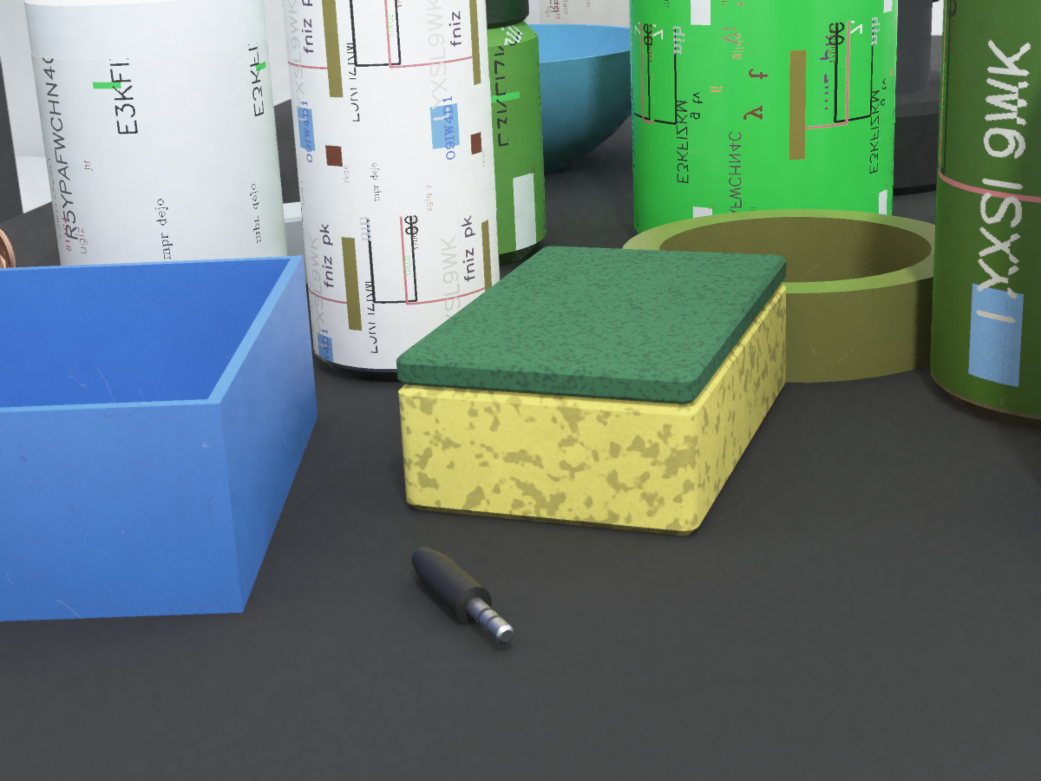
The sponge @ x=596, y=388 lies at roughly 0.33 m from the camera.
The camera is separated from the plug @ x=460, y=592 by 0.30 m.
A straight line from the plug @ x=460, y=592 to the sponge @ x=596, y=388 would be 0.05 m long.
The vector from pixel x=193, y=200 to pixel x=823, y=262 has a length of 0.19 m.
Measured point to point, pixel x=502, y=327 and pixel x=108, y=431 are 0.10 m apart.
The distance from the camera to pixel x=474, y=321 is 0.36 m.
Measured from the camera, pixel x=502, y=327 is 0.36 m away.
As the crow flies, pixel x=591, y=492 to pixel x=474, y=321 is 0.05 m.
